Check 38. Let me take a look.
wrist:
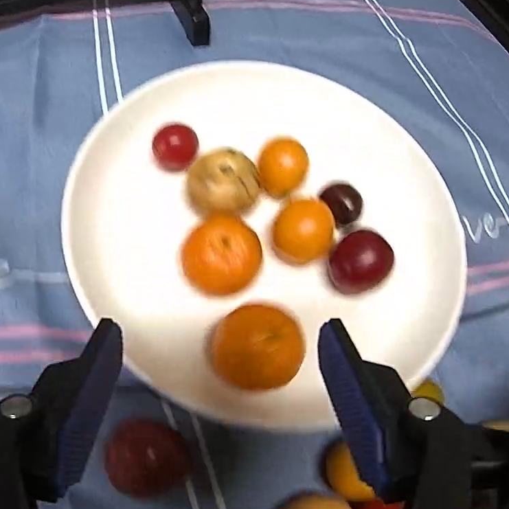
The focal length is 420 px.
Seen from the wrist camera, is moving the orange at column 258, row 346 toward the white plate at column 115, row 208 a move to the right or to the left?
left

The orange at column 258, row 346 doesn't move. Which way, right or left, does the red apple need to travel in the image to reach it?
right

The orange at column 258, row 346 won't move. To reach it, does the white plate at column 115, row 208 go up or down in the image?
down

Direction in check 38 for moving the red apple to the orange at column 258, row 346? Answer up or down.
up

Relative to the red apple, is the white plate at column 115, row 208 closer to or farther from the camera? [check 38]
farther

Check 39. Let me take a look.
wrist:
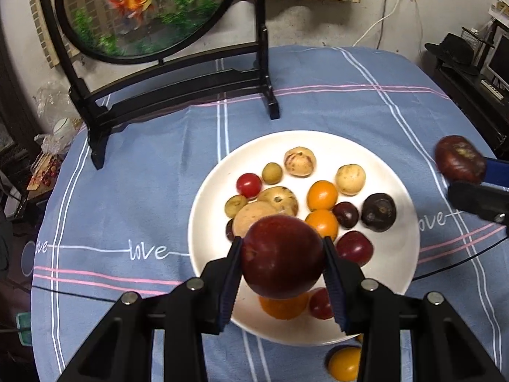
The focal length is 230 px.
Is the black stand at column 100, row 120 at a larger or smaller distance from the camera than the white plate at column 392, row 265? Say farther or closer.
farther

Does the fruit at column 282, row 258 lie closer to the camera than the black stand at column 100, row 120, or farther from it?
closer

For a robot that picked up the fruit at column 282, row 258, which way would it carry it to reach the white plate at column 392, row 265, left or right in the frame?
right

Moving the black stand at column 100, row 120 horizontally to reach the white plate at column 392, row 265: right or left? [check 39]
right

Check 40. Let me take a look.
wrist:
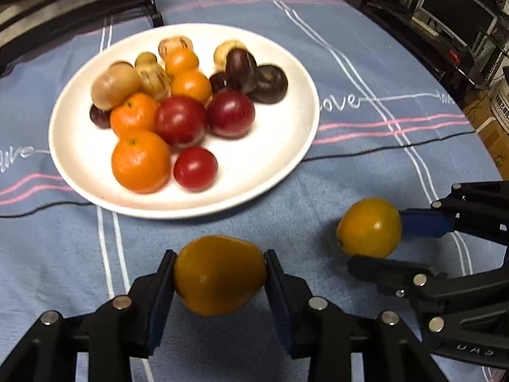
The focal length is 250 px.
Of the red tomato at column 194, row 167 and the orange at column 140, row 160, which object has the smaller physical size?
red tomato

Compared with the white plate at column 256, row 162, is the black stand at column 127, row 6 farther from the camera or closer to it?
farther

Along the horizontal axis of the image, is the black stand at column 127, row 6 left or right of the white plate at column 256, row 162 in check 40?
left

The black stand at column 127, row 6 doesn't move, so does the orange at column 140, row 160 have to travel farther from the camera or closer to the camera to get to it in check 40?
farther

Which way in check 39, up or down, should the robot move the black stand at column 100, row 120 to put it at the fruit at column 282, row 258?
down

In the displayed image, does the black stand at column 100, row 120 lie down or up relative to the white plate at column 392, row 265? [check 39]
up

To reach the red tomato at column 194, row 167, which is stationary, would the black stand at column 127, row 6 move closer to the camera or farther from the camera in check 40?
closer

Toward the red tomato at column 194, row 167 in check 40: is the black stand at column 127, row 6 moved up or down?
down

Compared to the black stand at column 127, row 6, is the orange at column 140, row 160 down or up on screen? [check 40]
down

